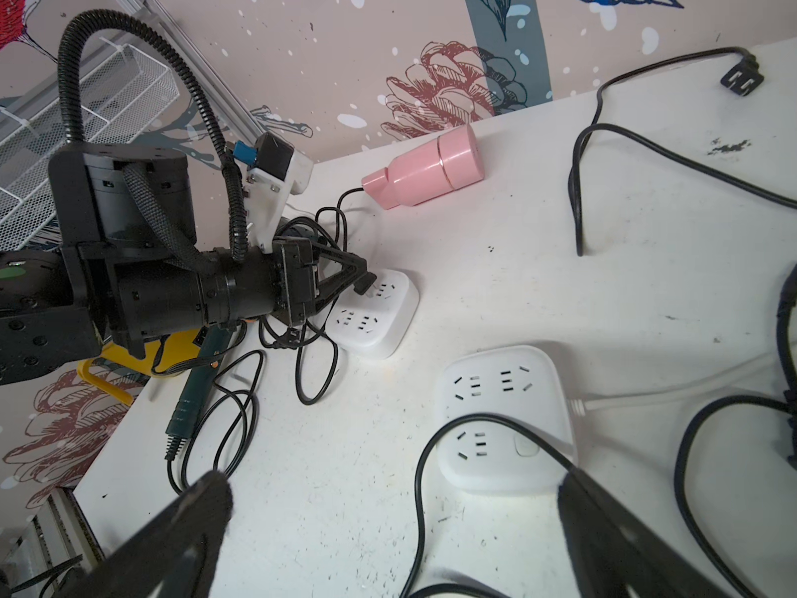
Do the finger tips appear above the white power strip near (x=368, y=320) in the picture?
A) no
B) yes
A)
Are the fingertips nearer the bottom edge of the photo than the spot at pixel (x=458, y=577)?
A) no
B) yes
A)
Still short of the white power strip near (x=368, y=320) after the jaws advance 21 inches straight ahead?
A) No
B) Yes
A)
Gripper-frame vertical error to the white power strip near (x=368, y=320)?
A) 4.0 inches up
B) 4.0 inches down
B)
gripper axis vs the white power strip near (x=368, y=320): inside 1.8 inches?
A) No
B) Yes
A)
